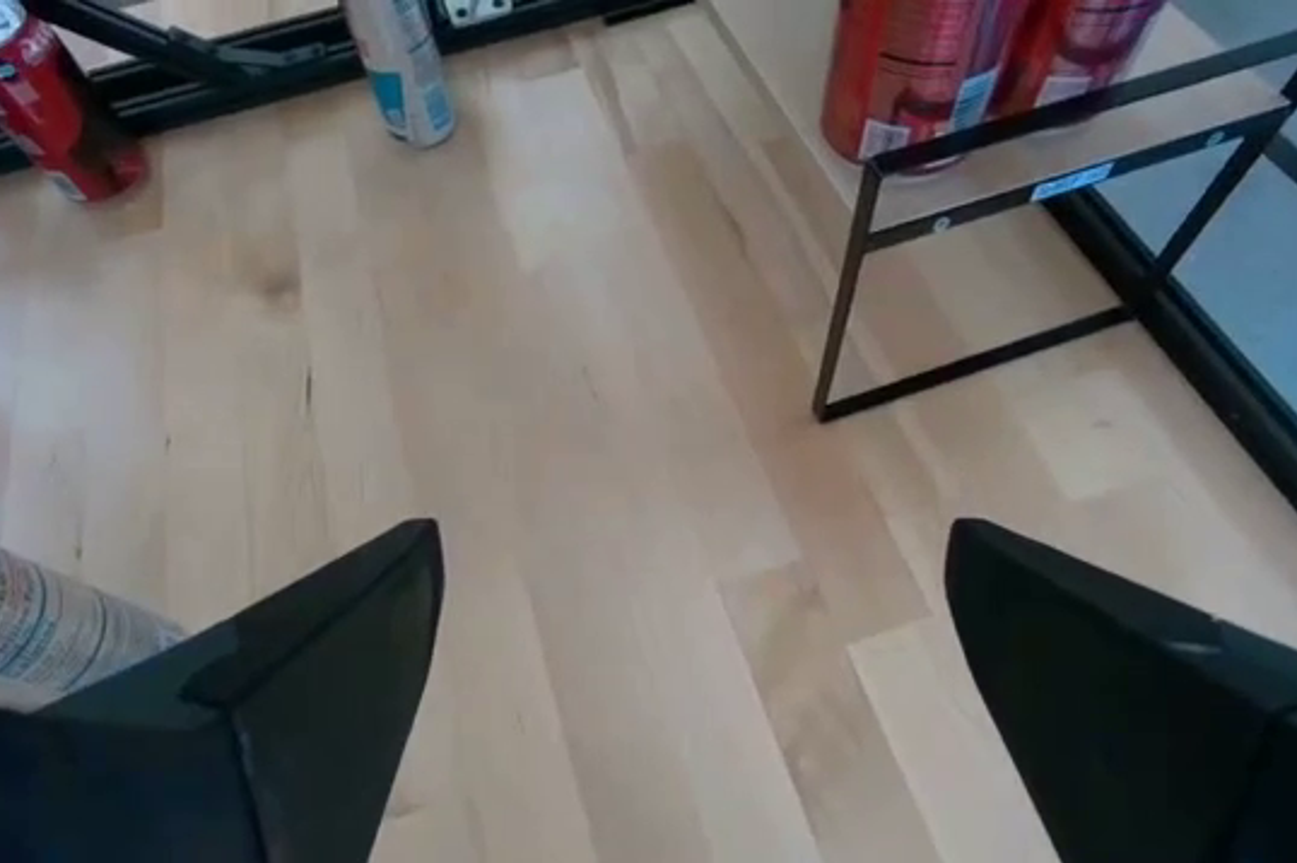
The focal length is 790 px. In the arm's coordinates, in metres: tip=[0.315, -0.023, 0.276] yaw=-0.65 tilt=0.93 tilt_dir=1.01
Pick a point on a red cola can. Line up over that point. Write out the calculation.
Red cola can: at (919, 56)
Where the gripper would land: (719, 813)
Gap right in the picture: about 0.085 m
Gap up in the picture: about 0.213 m
Picture right, in the arm's axes = (cos(yaw), sin(yaw)) = (cos(-0.65), sin(-0.65)) = (0.796, -0.605)
Picture up, in the arm's axes = (-sin(yaw), cos(yaw)) = (0.605, 0.796)
Move = gap right * picture right + gap up * picture up = 0.085 * (0.796, -0.605) + 0.213 * (0.605, 0.796) = (0.197, 0.118) m
Target = tip + move = (0.315, -0.023) + (0.197, 0.118) = (0.512, 0.095) m
Distance to move = sqrt(0.197^2 + 0.118^2) = 0.230 m
Lined up to begin with (within 0.02 m)? 0.230 >= 0.02, so no
